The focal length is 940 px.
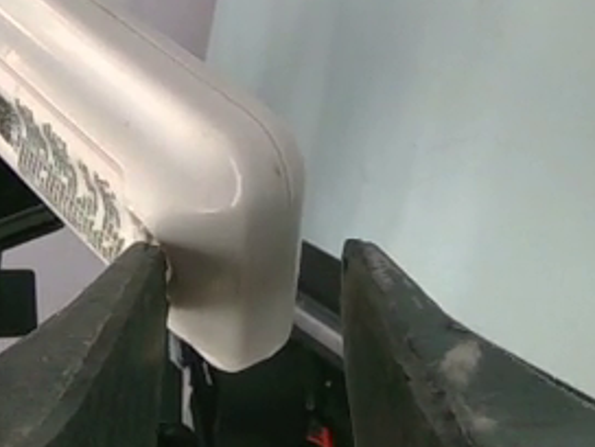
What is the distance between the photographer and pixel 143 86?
0.496 ft

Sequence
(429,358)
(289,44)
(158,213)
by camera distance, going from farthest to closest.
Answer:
(289,44) > (158,213) > (429,358)

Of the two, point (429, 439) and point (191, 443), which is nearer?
point (429, 439)

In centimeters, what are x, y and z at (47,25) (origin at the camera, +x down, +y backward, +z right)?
(-3.6, -16.6, -4.5)

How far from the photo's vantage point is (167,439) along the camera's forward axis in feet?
1.408

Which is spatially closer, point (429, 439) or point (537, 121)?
point (429, 439)

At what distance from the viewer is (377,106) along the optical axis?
0.490 meters

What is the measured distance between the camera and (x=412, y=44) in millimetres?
466

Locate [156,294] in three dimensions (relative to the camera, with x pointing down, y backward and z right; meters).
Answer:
(0.009, -0.125, -0.019)

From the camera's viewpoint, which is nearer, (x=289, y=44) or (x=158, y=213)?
(x=158, y=213)

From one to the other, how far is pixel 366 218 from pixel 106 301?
0.377 m

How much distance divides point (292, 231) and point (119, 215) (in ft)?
0.099

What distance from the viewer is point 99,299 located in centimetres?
11.7

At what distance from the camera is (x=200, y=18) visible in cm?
75.8

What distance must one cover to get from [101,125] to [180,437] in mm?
307

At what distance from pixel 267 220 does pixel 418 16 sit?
34.3cm

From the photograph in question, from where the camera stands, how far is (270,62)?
601 millimetres

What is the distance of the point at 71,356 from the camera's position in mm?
97

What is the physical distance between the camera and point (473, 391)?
3.54 inches

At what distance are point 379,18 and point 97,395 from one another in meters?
0.430

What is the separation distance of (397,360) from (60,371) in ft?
0.111

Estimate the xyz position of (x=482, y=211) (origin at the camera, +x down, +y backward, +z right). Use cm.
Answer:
(-0.6, -41.0, 7.9)

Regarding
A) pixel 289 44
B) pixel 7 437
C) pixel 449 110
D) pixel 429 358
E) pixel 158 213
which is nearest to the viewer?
pixel 7 437
